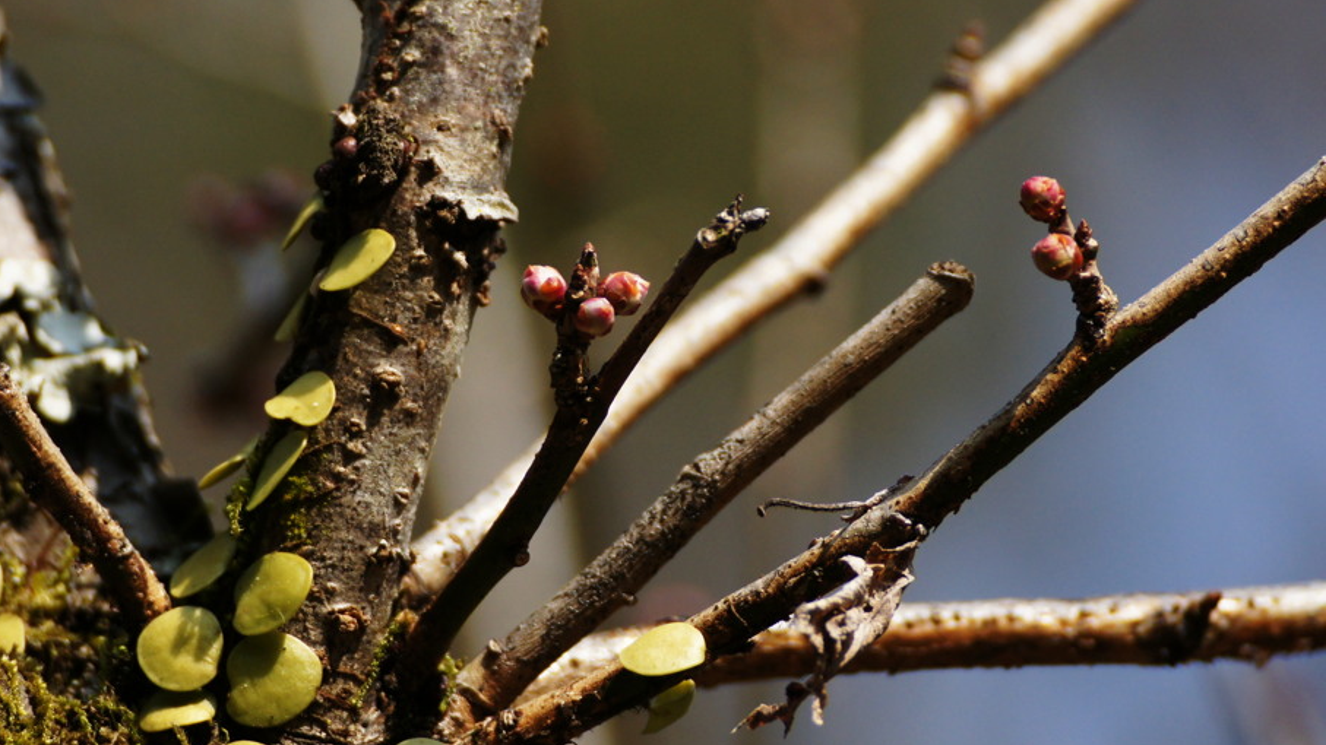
I'd like the real length of the thin twig at [711, 488], please. Round it.
Answer: The longest measurement of the thin twig at [711, 488] is around 8 cm.
